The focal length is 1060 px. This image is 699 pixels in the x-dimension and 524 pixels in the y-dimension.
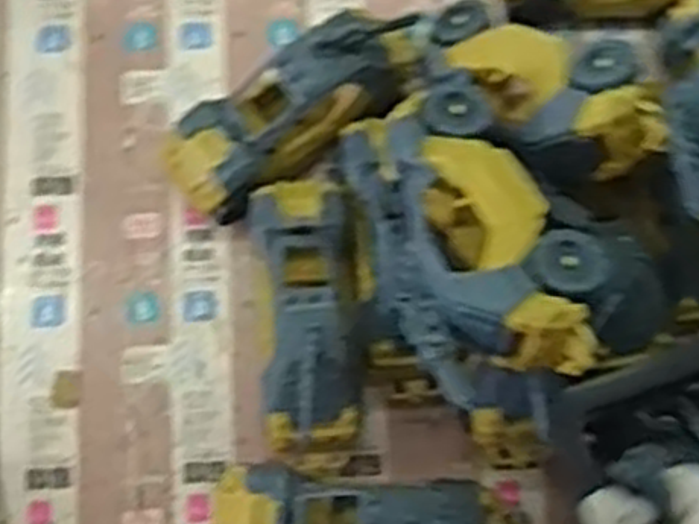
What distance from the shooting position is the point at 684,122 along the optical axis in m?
0.546

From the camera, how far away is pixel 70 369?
2.156 feet

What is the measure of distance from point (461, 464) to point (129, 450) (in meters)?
0.206

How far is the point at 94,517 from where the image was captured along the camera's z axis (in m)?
0.634

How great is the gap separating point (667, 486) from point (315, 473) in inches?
9.72

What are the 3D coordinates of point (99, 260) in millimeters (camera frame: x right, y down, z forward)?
(-161, -1, 678)

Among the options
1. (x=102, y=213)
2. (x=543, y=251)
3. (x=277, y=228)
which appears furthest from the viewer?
(x=102, y=213)

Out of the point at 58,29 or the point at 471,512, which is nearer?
the point at 471,512

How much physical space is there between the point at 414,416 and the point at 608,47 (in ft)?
0.821

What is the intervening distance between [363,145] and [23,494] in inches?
11.67

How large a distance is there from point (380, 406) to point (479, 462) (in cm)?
7.1

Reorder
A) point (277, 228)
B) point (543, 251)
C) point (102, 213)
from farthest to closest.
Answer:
point (102, 213)
point (277, 228)
point (543, 251)

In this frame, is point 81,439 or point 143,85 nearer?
point 81,439

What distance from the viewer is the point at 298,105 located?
2.090 ft

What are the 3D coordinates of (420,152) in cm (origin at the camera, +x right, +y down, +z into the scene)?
(3.8, -5.9, 57.6)

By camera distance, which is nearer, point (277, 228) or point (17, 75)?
point (277, 228)

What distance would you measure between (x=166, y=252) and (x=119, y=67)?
0.135 meters

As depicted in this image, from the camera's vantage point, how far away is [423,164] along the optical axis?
575mm

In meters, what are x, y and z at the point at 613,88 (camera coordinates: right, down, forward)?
(0.145, -0.095, 0.592)

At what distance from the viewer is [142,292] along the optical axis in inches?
26.53

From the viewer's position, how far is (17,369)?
2.149ft

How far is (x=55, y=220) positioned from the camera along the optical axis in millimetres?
684

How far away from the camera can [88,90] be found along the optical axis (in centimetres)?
71.2
